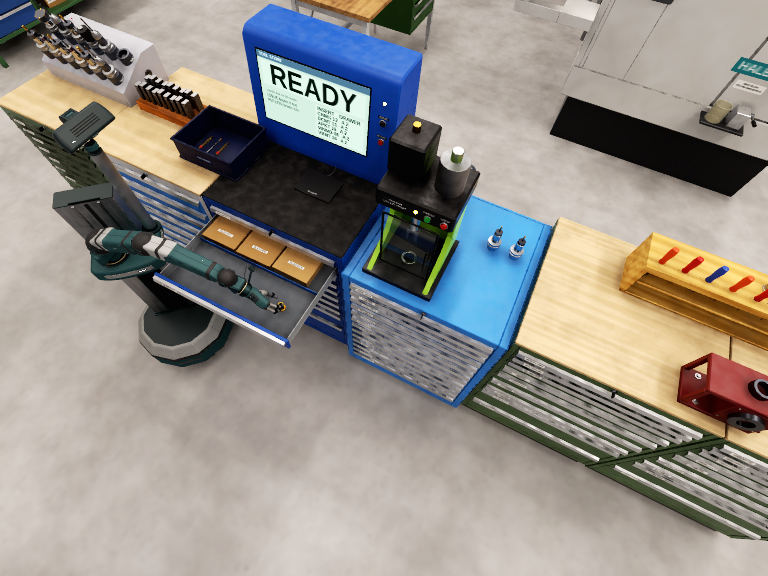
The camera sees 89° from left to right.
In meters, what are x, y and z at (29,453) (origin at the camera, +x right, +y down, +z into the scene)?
(-2.105, 0.983, 2.334)

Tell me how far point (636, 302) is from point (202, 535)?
2.520 metres

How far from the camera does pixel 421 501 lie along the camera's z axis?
7.556ft

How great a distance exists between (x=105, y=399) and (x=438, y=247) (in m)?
2.317

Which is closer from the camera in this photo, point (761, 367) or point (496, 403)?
point (761, 367)

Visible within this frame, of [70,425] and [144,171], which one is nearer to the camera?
[144,171]

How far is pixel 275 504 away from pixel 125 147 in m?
2.098

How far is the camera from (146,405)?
2.500 meters

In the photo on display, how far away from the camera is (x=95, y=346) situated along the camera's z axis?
2675mm

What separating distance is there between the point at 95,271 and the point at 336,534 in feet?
6.053

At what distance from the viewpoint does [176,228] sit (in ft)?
7.797

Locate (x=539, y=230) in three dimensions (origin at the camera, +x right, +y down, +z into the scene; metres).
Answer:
(0.782, -0.289, 1.978)

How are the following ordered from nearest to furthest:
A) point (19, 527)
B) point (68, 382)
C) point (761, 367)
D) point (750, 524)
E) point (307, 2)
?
point (761, 367) < point (750, 524) < point (19, 527) < point (68, 382) < point (307, 2)

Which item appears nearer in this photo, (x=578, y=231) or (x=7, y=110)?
(x=578, y=231)

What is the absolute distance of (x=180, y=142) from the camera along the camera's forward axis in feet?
6.153

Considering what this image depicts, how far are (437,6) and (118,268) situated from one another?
5.259 meters

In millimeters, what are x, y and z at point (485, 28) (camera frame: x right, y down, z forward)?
(1272, -3252, 4928)

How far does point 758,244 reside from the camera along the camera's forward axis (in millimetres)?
3388

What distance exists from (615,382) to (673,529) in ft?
4.919

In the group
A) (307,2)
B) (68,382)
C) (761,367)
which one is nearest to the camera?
(761,367)

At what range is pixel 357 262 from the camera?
1.834m

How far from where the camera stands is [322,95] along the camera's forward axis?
1725 millimetres

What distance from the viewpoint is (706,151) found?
3449mm
